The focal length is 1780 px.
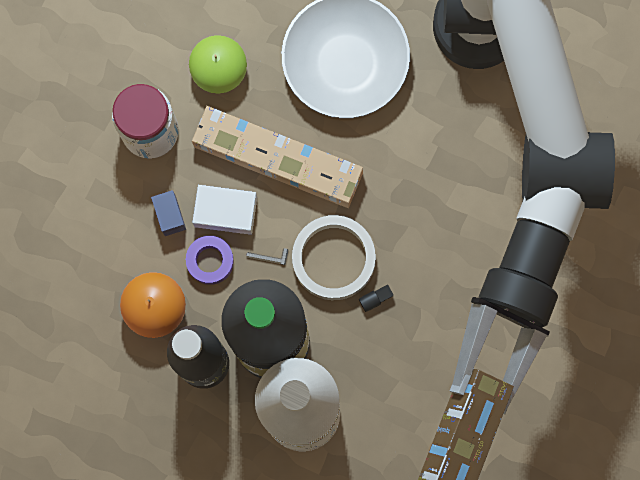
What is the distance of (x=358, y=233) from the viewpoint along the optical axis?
6.861 feet

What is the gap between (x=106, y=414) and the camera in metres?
2.09

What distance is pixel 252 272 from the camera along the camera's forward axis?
2110 mm

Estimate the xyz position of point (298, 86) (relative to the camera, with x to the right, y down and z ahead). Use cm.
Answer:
(-2.6, -18.2, 211.9)

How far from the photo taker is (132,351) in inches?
82.59

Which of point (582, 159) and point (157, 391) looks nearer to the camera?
point (582, 159)

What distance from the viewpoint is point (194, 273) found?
6.863ft

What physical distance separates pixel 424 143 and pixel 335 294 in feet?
0.70

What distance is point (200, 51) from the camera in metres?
2.09

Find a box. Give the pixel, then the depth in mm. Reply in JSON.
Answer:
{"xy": [277, 157], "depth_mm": 2093}

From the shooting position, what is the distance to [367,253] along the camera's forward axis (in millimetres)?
2087

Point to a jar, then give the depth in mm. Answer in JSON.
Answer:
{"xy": [145, 121], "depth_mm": 2030}

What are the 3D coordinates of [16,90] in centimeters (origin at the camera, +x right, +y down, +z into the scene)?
(-36.6, -18.0, 214.9)

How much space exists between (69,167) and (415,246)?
42.4 centimetres

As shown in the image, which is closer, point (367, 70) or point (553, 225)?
point (553, 225)

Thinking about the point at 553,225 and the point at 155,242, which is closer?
the point at 553,225

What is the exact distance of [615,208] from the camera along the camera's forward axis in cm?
211.5

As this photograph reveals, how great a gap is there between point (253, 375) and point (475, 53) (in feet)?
1.52

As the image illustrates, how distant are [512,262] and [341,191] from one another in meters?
0.30
